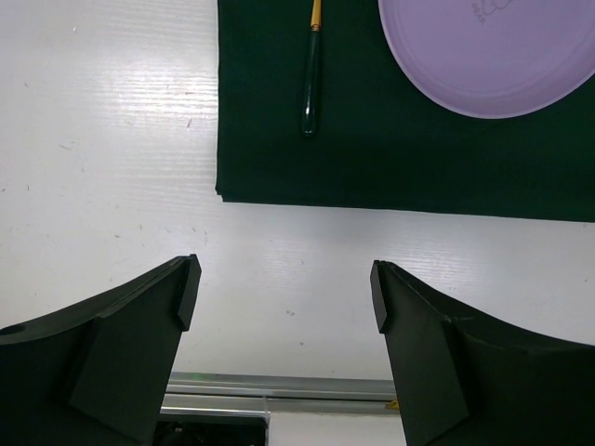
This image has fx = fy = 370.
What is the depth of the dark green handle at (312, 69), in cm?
28.7
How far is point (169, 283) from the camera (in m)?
0.127
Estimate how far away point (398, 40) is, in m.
0.286
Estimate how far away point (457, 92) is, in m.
0.300
